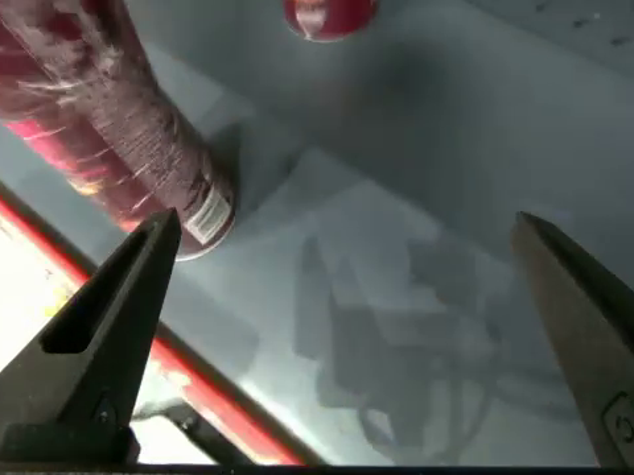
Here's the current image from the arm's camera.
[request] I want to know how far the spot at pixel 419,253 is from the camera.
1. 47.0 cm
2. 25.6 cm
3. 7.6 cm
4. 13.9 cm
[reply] 2
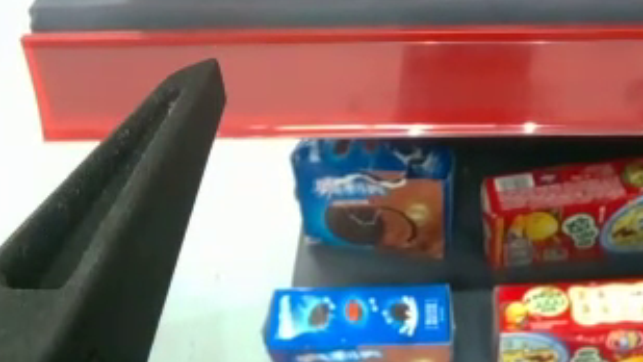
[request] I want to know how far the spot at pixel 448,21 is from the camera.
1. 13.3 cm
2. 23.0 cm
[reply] 2
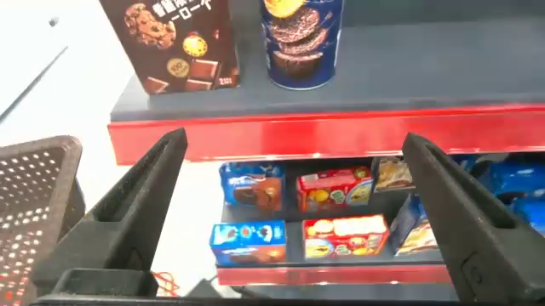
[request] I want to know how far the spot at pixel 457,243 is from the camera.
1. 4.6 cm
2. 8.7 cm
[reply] 2
